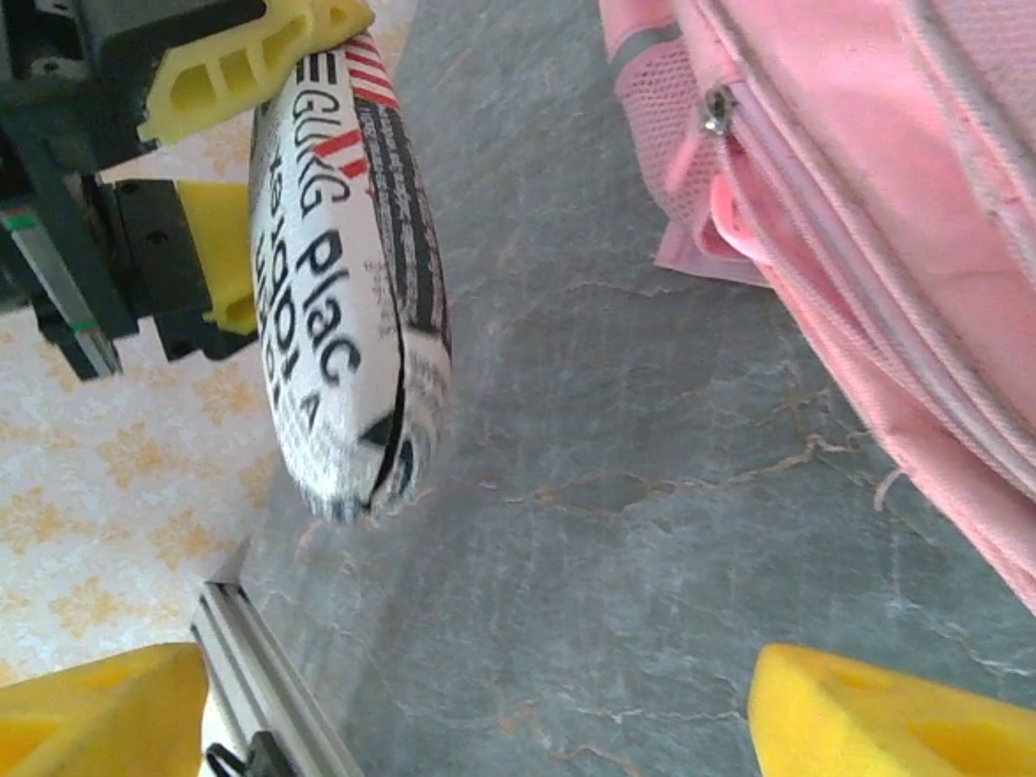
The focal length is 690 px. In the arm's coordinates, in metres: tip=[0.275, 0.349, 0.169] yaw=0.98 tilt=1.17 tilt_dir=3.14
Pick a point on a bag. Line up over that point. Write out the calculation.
Bag: at (860, 230)
Spot straight below the gripper: (944, 697)
Gap right in the picture ~ 0.036 m, ignoring height (the point only appears left of the landing spot because of the viewpoint)
Gap up in the picture ~ 0.089 m
Picture right, in the arm's axes = (cos(yaw), sin(yaw)) = (cos(0.98), sin(0.98)) = (0.557, 0.830)
Picture up, in the arm's axes = (-sin(yaw), cos(yaw)) = (-0.830, 0.557)
Move = gap right * picture right + gap up * picture up = 0.036 * (0.557, 0.830) + 0.089 * (-0.830, 0.557) = (-0.054, 0.079) m
Goal = tip + move = (0.275, 0.349) + (-0.054, 0.079) = (0.221, 0.428) m
Distance to move = sqrt((-0.054)**2 + 0.079**2) = 0.096 m
Already lined up (within 0.02 m)? 0.096 >= 0.02, so no
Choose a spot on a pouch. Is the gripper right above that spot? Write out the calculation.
Pouch: at (339, 301)
Spot straight below the gripper: (944, 697)
Gap right in the picture ~ -0.025 m
Gap up in the picture ~ 0.068 m
Picture right, in the arm's axes = (cos(yaw), sin(yaw)) = (cos(0.98), sin(0.98)) = (0.557, 0.830)
Picture up, in the arm's axes = (-sin(yaw), cos(yaw)) = (-0.830, 0.557)
Move = gap right * picture right + gap up * picture up = -0.025 * (0.557, 0.830) + 0.068 * (-0.830, 0.557) = (-0.070, 0.017) m
Goal = tip + move = (0.275, 0.349) + (-0.070, 0.017) = (0.205, 0.366) m
Distance to move = sqrt((-0.070)**2 + 0.017**2) = 0.072 m
Lined up (within 0.02 m)? 0.072 >= 0.02, so no
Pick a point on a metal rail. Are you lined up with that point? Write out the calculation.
Metal rail: at (286, 724)
Spot straight below the gripper: (944, 697)
Gap right in the picture ~ -0.401 m
Gap up in the picture ~ -0.005 m
Picture right, in the arm's axes = (cos(yaw), sin(yaw)) = (cos(0.98), sin(0.98)) = (0.557, 0.830)
Picture up, in the arm's axes = (-sin(yaw), cos(yaw)) = (-0.830, 0.557)
Move = gap right * picture right + gap up * picture up = -0.401 * (0.557, 0.830) + (-0.005) * (-0.830, 0.557) = (-0.219, -0.336) m
Goal = tip + move = (0.275, 0.349) + (-0.219, -0.336) = (0.056, 0.013) m
Distance to move = sqrt((-0.219)**2 + (-0.336)**2) = 0.401 m
Lined up (within 0.02 m)? 0.401 >= 0.02, so no
